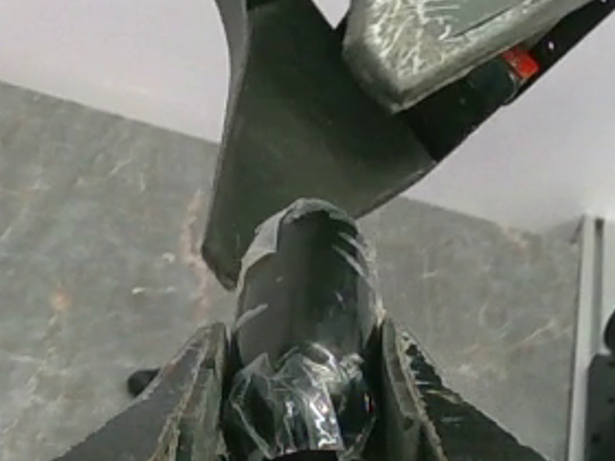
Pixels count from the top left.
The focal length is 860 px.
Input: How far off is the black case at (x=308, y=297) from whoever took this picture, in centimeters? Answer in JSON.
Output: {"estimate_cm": 13.5}
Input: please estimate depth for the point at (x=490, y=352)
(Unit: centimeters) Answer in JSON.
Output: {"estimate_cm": 64.1}
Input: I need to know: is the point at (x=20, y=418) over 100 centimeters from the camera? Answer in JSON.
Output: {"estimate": false}
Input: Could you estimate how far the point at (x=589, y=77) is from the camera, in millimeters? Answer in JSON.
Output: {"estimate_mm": 751}
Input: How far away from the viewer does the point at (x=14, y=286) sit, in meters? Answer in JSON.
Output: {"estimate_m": 0.626}
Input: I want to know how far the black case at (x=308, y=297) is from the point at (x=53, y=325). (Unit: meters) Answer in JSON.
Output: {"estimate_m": 0.498}
